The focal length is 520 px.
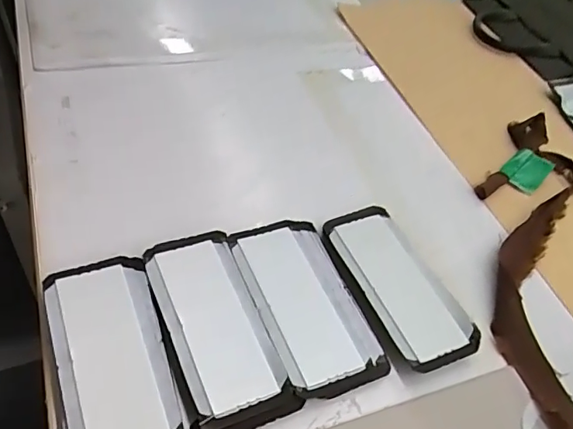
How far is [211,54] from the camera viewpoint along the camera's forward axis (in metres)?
0.65

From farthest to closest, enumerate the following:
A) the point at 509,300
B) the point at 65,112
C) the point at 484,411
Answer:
the point at 65,112 → the point at 509,300 → the point at 484,411

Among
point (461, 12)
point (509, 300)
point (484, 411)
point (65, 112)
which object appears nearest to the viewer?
point (484, 411)

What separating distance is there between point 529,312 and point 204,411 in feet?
0.98

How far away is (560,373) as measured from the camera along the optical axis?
43.9 cm

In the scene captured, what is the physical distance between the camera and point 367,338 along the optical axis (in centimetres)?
42.9

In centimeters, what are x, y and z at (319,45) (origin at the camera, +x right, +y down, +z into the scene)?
(4.5, -23.2, 70.7)

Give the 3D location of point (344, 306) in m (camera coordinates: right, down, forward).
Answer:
(0.050, 0.079, 0.447)

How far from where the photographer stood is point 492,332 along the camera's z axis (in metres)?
0.45

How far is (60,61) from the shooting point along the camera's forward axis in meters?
0.61

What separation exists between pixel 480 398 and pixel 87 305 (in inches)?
12.61

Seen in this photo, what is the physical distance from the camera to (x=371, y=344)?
0.42m

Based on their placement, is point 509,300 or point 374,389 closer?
point 374,389

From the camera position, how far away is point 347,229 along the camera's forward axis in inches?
19.65

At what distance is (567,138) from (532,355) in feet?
1.01

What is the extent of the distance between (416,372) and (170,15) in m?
1.03

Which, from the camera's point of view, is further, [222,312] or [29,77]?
[29,77]

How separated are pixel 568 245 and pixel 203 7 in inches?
37.29

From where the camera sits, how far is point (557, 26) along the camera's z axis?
2.600ft

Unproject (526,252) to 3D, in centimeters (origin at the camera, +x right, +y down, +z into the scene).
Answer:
(23.6, 3.7, 51.2)

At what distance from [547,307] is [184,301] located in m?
0.33

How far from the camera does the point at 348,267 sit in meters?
0.47
